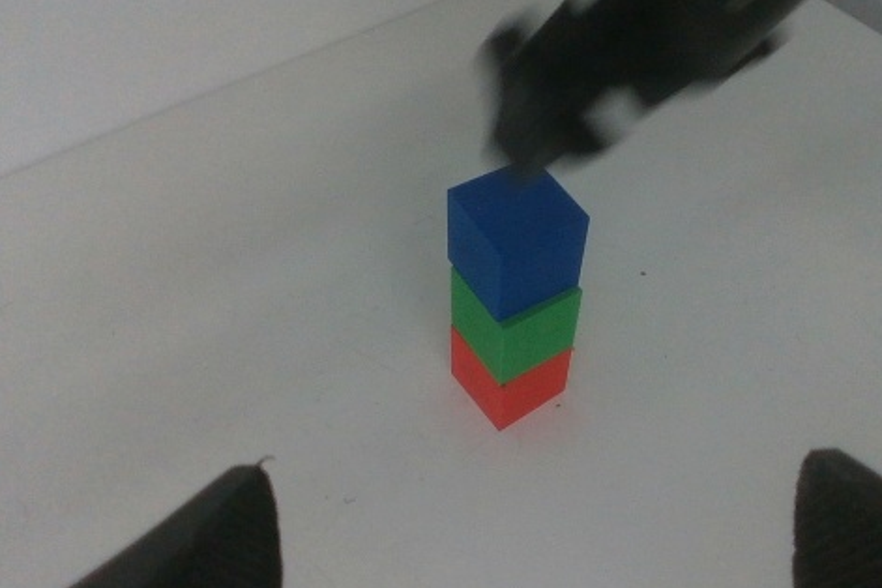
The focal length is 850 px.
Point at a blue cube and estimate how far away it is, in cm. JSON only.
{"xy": [517, 220], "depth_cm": 40.4}
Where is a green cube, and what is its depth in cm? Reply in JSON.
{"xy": [514, 343], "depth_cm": 43.8}
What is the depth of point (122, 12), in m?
0.61
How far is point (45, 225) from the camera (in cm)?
60.0
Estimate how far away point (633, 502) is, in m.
0.48
